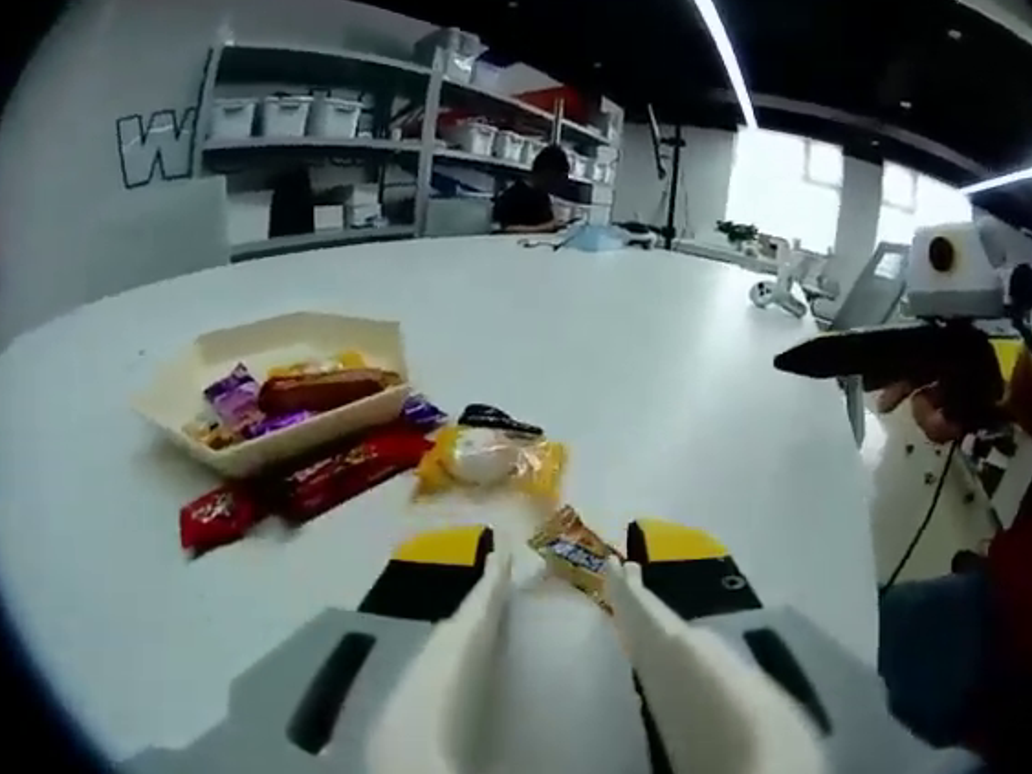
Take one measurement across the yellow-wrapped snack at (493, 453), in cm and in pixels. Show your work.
Physical size ≈ 6.7 cm
Edges: (431, 449), (564, 458)
Size in the image = √((564 - 431)² + (458 - 449)²) = 133 px
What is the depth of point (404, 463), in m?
0.179
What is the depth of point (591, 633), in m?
0.110
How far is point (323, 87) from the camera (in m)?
1.820
